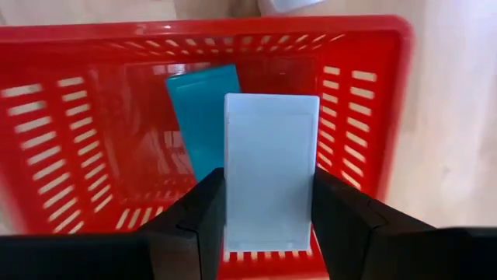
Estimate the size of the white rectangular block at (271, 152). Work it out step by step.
Actual size ~ 6.1 cm
Opposite edges: (271, 95), (271, 250)
Size in the image = 250 - 95 = 155 px
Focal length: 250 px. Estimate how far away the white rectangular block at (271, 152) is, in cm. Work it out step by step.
Depth = focal length * actual size / size in the image = 250 * 6.1 / 155 = 9.8 cm
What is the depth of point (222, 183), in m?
0.090
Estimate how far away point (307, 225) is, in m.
0.098
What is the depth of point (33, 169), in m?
0.103
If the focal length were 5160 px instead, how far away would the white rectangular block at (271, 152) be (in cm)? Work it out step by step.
Depth = focal length * actual size / size in the image = 5160 * 6.1 / 155 = 203.1 cm
